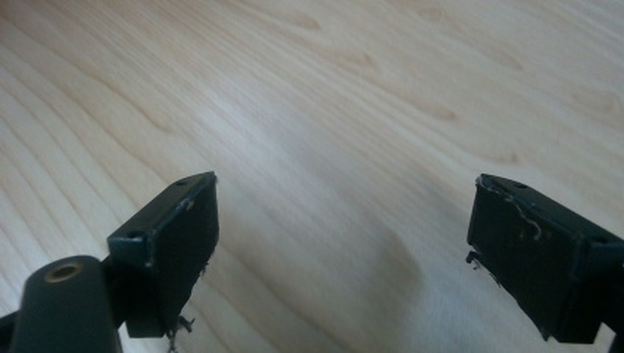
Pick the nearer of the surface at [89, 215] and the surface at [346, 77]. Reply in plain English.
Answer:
The surface at [89, 215] is the nearer one.
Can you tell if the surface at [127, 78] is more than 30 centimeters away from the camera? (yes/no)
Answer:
No.
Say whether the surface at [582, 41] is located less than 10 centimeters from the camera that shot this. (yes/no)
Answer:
No.
